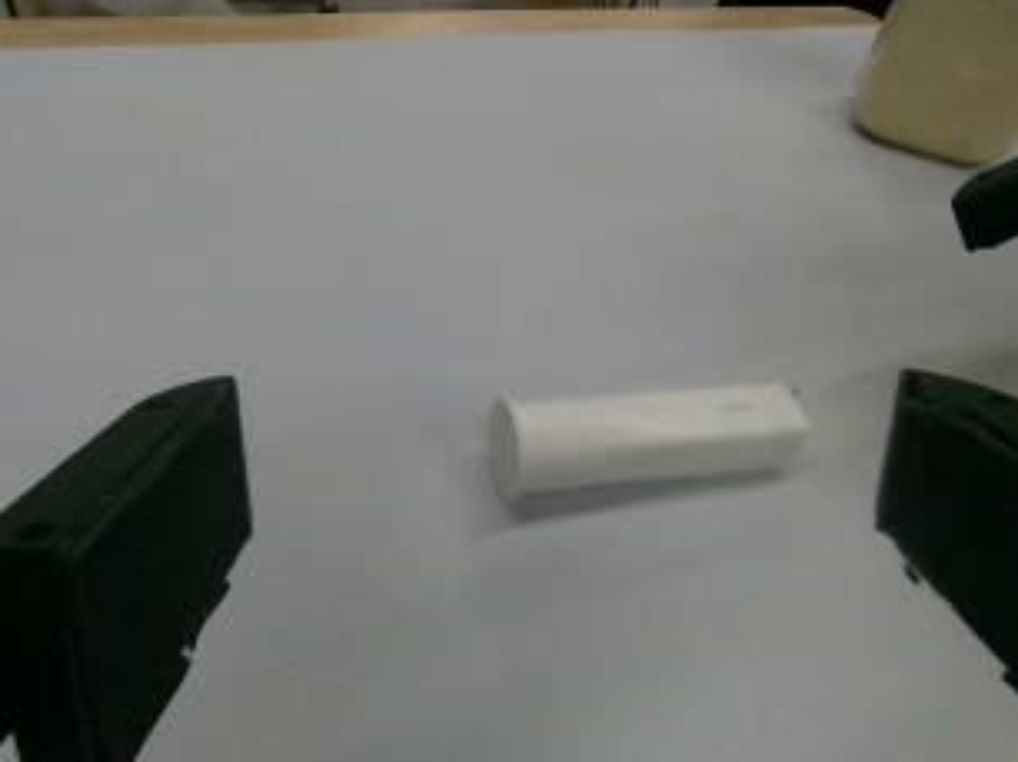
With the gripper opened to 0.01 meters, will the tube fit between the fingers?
No.
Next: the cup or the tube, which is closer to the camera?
The tube.
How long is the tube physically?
0.092 meters.
